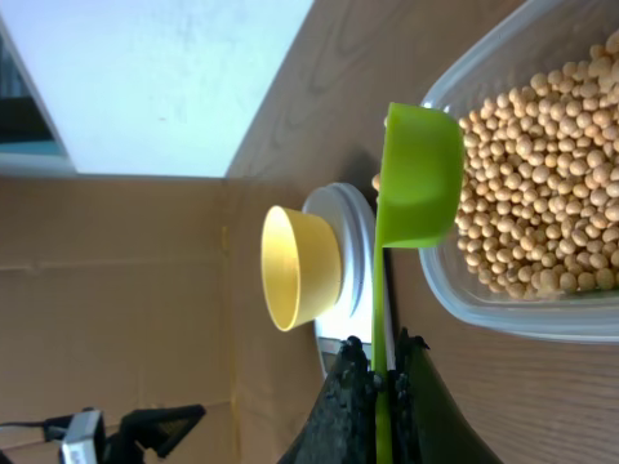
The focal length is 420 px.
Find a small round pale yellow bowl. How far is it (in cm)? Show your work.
Pixel: (301, 250)
Edges: (301, 213), (301, 324)
Apparent size = 324 − 213 = 111 px
Physical size ≈ 9.9 cm
Depth = focal length × physical size ÷ apparent size = 420 × 9.9 ÷ 111 = 37.5 cm
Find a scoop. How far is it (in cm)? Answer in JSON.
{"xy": [421, 173], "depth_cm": 11.6}
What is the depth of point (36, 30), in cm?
55.2
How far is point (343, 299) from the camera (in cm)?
38.9
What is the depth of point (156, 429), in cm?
48.1
